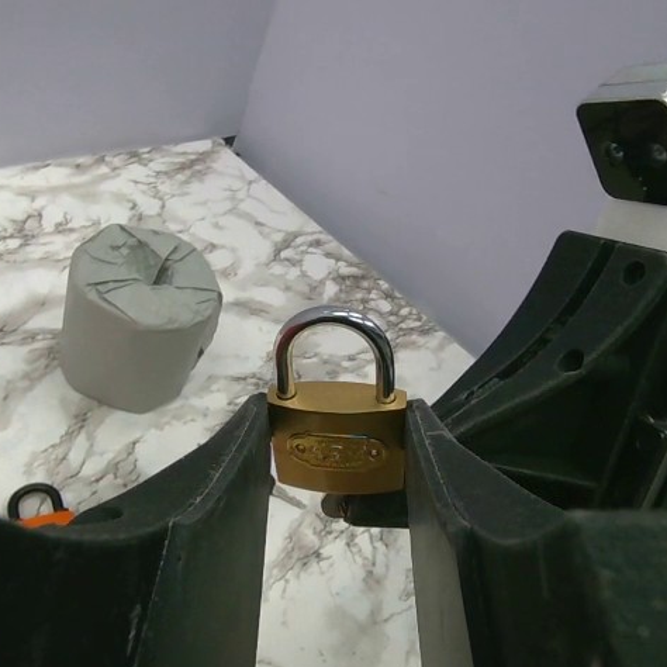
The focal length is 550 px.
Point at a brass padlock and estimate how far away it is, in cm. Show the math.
Position in the image: (338, 432)
Endpoints: (268, 399), (405, 399)
Size in the image = 405 - 268 = 137 px
Physical size ≈ 3.6 cm
Depth = focal length · physical size / size in the image = 550 · 3.6 / 137 = 14.5 cm
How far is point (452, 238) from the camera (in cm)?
72.3
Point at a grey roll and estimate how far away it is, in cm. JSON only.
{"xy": [144, 291], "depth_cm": 39.1}
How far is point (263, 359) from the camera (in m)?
0.56
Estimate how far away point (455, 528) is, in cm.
6.8
